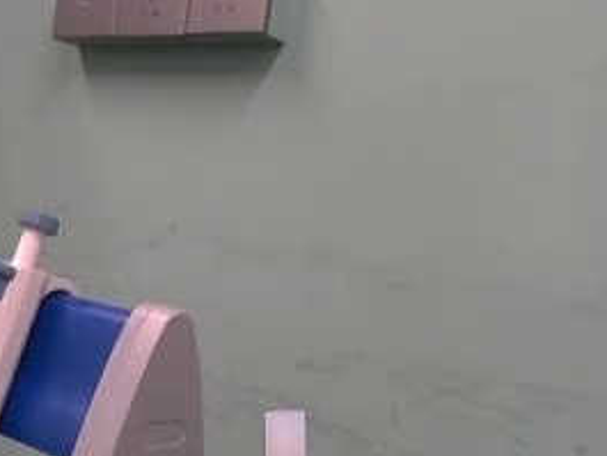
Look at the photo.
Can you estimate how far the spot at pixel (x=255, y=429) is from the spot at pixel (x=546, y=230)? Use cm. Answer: I'd say 30.2 cm.
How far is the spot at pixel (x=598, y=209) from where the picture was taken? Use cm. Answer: Depth: 67.0 cm.
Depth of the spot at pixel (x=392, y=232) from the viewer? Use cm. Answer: 74.6 cm or so.
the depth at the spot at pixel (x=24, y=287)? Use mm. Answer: I'd estimate 388 mm.
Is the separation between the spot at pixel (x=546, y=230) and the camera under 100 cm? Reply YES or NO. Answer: YES
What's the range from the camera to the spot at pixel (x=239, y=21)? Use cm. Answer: Around 79.8 cm.
